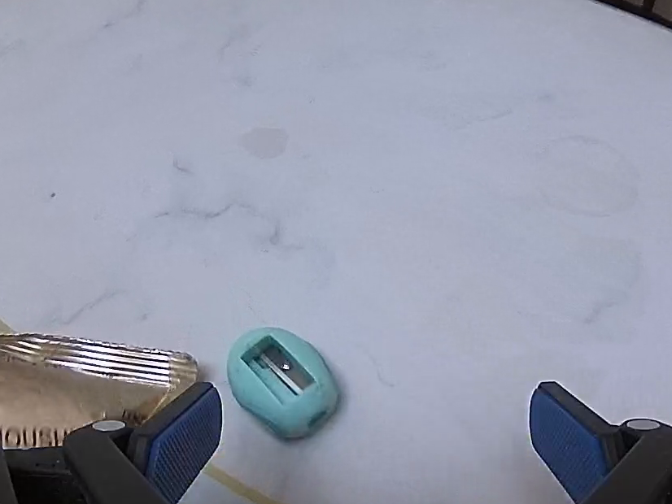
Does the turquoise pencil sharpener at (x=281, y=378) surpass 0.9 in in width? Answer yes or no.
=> yes
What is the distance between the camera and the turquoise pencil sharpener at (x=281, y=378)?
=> I'd estimate 18.8 cm.
